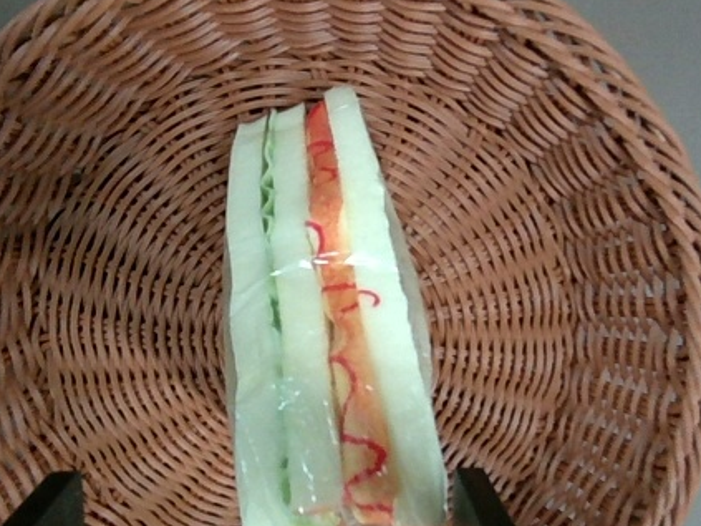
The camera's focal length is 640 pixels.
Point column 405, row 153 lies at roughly 24.6 centimetres from the camera.
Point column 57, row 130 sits 22.9 centimetres from the camera.
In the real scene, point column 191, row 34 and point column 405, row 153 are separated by 8.9 centimetres, point to point.
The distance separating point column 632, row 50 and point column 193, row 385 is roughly 22.8 centimetres.
